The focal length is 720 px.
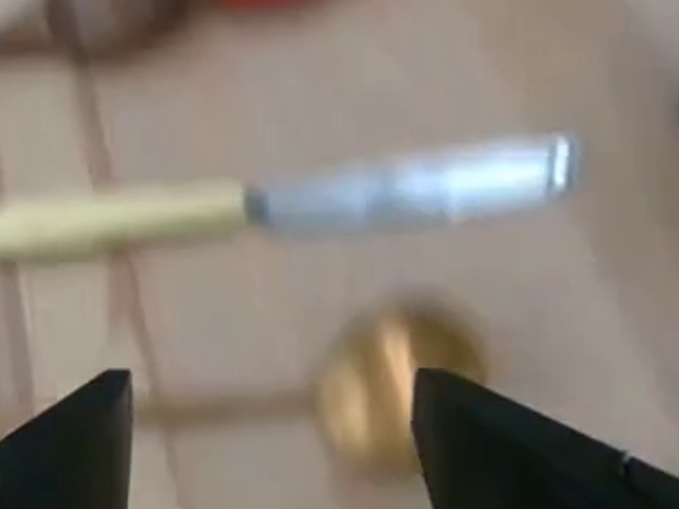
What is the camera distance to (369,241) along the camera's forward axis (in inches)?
9.47

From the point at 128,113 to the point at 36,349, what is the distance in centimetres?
10.0

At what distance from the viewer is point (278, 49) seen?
0.27m

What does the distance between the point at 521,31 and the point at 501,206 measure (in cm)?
6.4

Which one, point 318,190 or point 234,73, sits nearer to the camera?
point 318,190

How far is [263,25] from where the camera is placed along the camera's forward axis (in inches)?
11.02

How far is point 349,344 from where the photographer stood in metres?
0.22

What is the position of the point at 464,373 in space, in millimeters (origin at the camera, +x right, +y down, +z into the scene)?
(32, 32, 199)

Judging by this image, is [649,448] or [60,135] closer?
[649,448]

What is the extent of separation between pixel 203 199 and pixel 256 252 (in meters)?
0.03

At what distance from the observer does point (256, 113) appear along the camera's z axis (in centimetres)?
26.6

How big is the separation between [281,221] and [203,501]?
96mm

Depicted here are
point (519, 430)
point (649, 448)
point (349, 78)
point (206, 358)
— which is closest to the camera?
point (519, 430)

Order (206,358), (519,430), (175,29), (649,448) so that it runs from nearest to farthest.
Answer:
(519,430)
(649,448)
(206,358)
(175,29)

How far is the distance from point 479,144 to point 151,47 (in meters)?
0.14

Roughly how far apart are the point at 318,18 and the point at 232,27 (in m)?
0.03

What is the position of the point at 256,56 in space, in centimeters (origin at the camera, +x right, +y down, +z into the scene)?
(-3.3, -7.6, 27.6)

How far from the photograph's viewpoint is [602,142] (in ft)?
0.79

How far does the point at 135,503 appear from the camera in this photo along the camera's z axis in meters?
0.22

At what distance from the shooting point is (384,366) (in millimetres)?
204

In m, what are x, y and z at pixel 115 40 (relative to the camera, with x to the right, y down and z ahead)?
(-0.090, -0.086, 0.276)

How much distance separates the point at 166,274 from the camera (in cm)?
24.9

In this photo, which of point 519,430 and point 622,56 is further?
point 622,56
